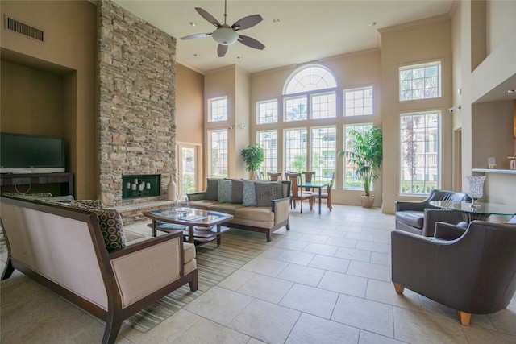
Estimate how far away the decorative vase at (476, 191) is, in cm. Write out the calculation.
Edges: (476, 175), (475, 207)
True span ≈ 37.1 cm
Span in the image = √((476 − 475)² + (207 − 175)²) = 32 px
Focal length ≈ 230 px
Distance from the camera = focal length × true span ÷ span in the image = 230 × 37.1 ÷ 32 = 266.7 cm
